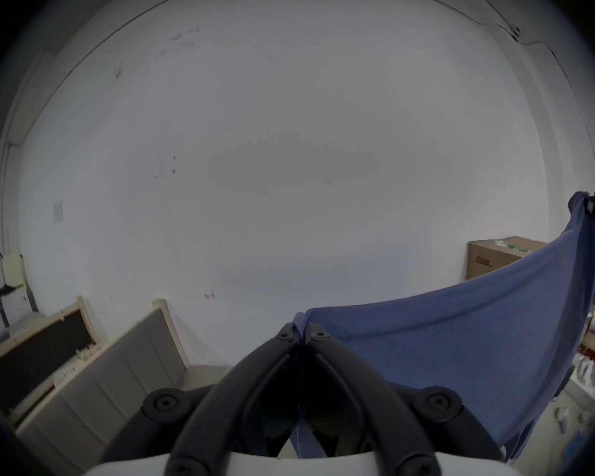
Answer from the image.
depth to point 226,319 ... 78cm.
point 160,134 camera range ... 67cm.
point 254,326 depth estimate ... 78cm.
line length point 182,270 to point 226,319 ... 29cm.
